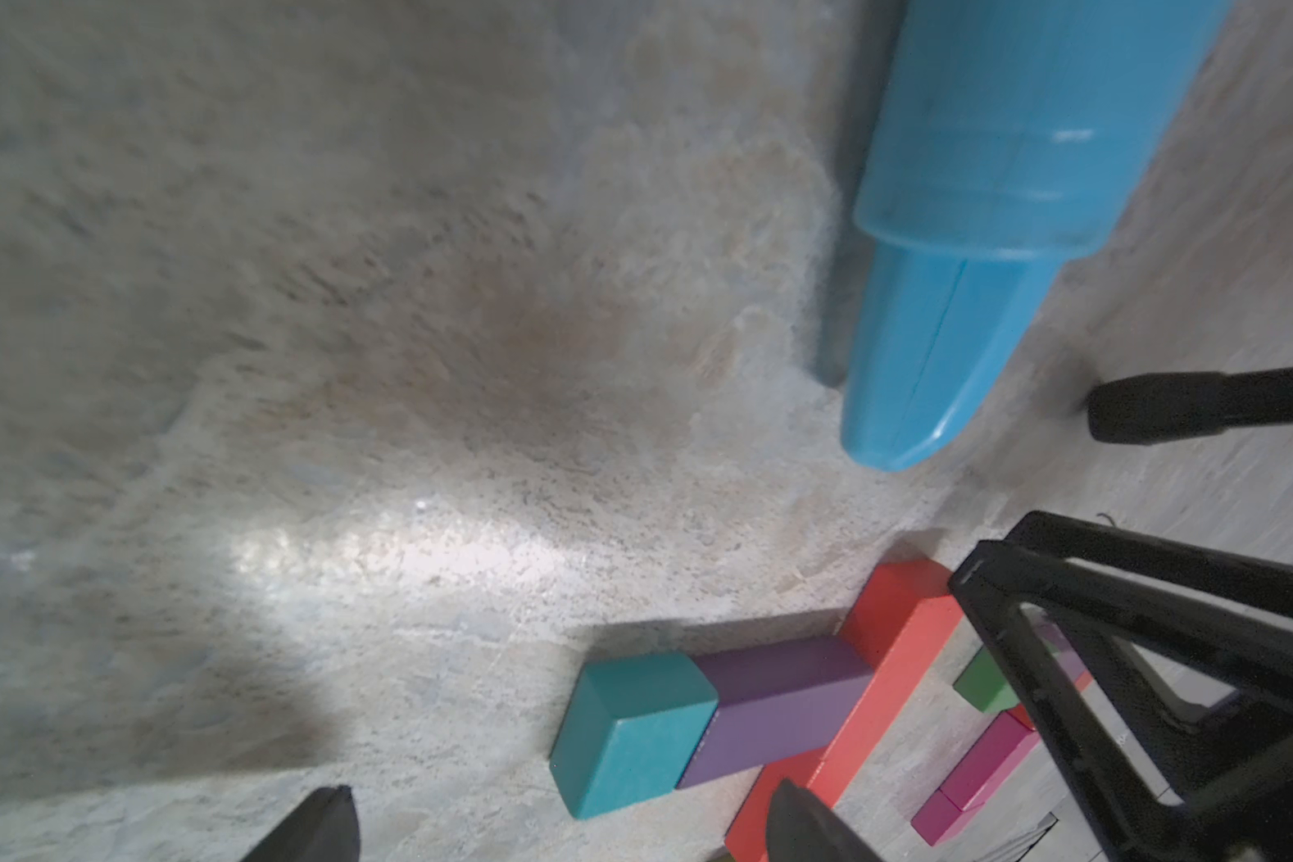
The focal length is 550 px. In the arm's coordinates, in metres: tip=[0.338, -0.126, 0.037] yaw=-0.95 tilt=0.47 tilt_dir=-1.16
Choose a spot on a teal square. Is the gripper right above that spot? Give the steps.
Teal square: at (637, 728)
Where the gripper would land: (515, 697)
Offset right in the picture ≈ 0.019 m
Offset up in the picture ≈ -0.004 m
Picture right, in the arm's axes = (cos(yaw), sin(yaw)) = (cos(-0.95), sin(-0.95)) = (0.582, -0.813)
Picture up, in the arm's axes = (-sin(yaw), cos(yaw)) = (0.813, 0.582)
Move = offset right * picture right + offset up * picture up = 0.019 * (0.582, -0.813) + (-0.004) * (0.813, 0.582) = (0.008, -0.018) m
Goal = tip + move = (0.338, -0.126) + (0.008, -0.018) = (0.346, -0.144) m
Length of the move = sqrt(0.008^2 + (-0.018)^2) = 0.01970 m
Lined up (within 0.02 m)? 0.01970 < 0.02, so yes
